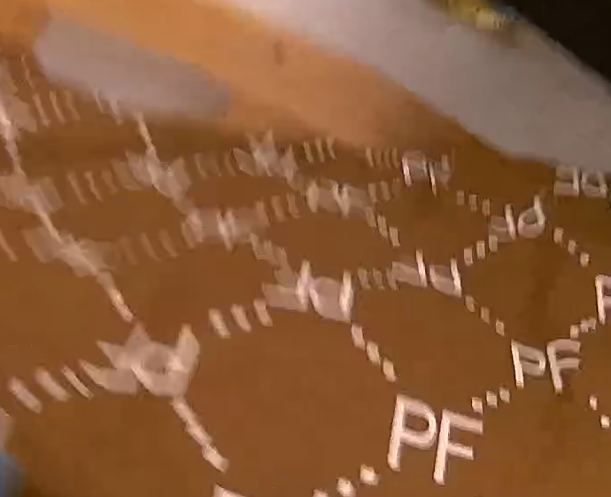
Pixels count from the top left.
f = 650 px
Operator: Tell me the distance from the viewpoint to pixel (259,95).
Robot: Roughly 43.8 cm.
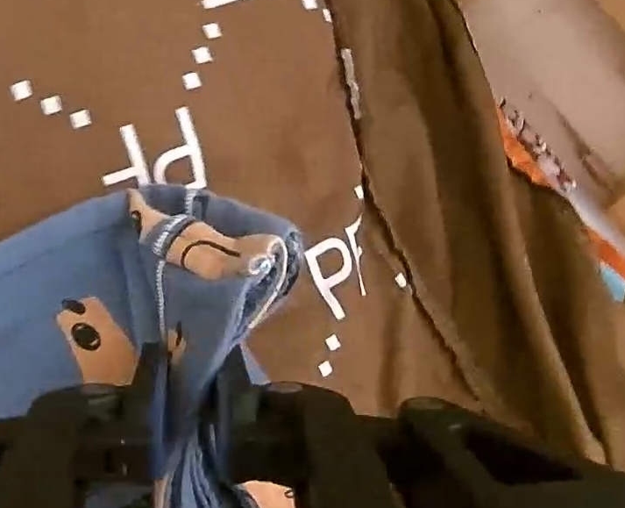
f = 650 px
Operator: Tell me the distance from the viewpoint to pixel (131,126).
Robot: Roughly 17.0 cm.
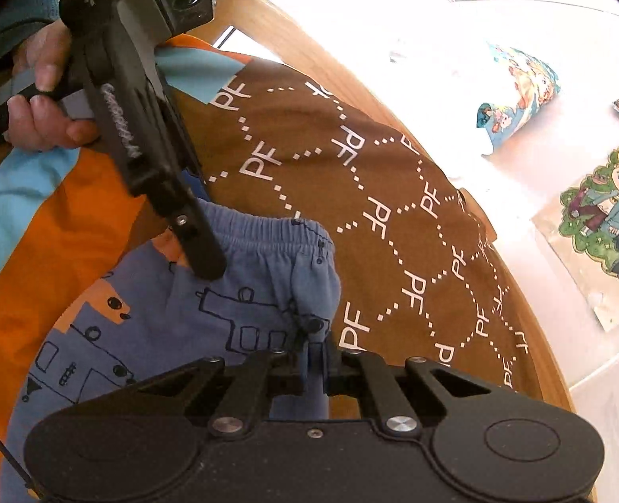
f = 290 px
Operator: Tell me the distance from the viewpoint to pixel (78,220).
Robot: Roughly 14.8 cm.
